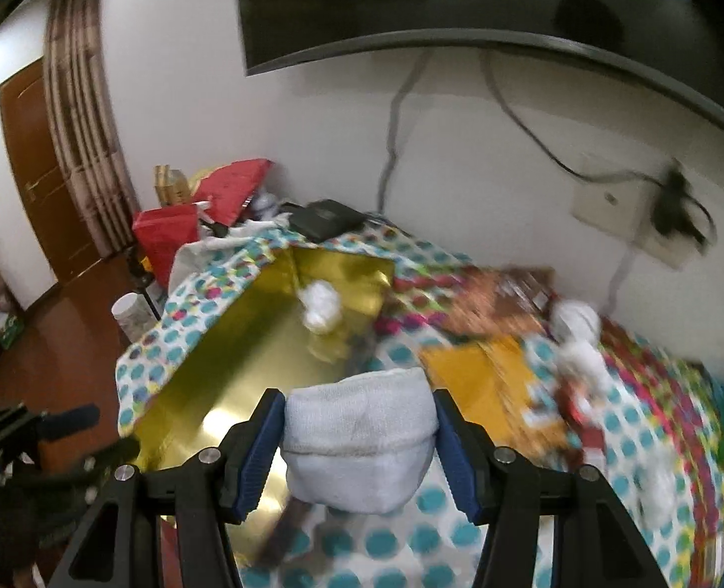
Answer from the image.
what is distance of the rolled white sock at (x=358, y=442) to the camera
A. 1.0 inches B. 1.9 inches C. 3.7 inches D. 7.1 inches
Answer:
C. 3.7 inches
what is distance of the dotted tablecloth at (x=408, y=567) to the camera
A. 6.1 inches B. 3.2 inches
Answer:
A. 6.1 inches
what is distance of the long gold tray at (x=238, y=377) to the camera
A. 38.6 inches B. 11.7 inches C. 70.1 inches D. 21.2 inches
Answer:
B. 11.7 inches
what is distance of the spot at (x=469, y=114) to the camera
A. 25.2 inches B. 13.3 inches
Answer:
B. 13.3 inches
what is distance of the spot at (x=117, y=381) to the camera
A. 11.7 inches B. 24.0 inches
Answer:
A. 11.7 inches
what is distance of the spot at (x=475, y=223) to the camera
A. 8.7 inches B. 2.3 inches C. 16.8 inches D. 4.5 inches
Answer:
C. 16.8 inches
